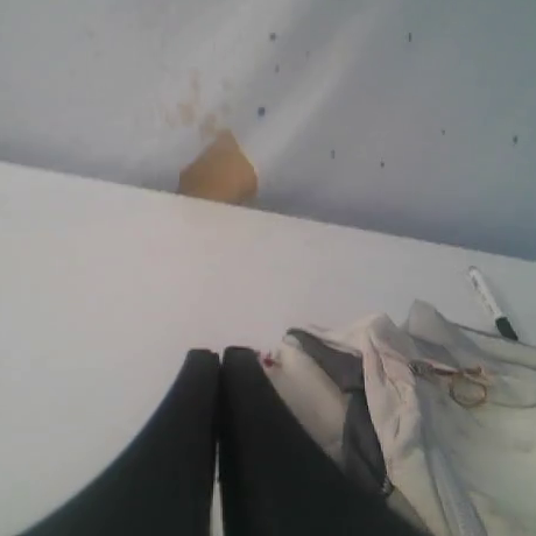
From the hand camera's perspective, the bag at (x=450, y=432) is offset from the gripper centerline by 196 millimeters down.
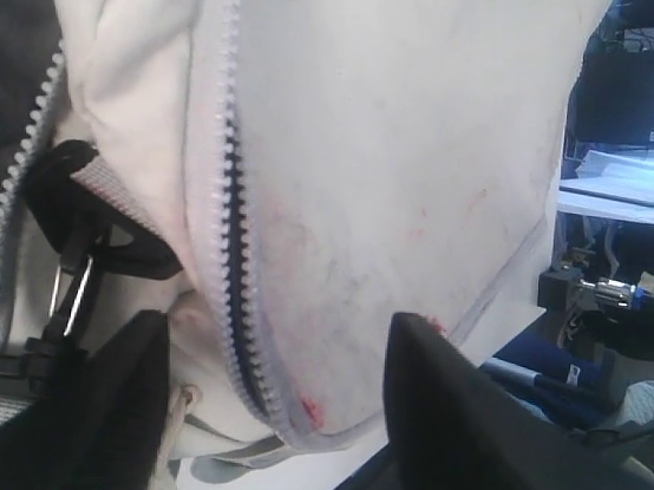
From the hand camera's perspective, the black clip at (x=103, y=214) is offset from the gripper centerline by 19 millimeters up.
